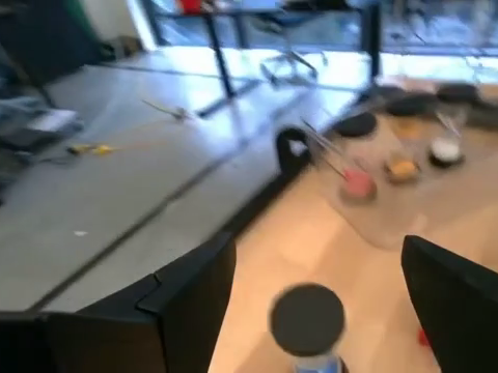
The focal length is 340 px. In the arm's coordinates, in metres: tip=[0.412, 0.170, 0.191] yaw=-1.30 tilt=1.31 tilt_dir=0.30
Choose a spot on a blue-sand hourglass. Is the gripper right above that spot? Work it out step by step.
Blue-sand hourglass: at (307, 317)
Spot straight below the gripper: below the image
Gap right in the image ≈ -0.010 m
Gap up in the image ≈ 0.042 m
Image right, in the arm's axes = (cos(yaw), sin(yaw)) = (cos(-1.30), sin(-1.30)) = (0.267, -0.964)
Image up, in the arm's axes = (-sin(yaw), cos(yaw)) = (0.964, 0.267)
Move = gap right * image right + gap up * image up = -0.010 * (0.267, -0.964) + 0.042 * (0.964, 0.267) = (0.038, 0.021) m
Goal = tip + move = (0.412, 0.170) + (0.038, 0.021) = (0.450, 0.191) m
Length of the move = sqrt(0.038^2 + 0.021^2) = 0.043 m
Lined up (within 0.02 m)? 0.043 >= 0.02, so no
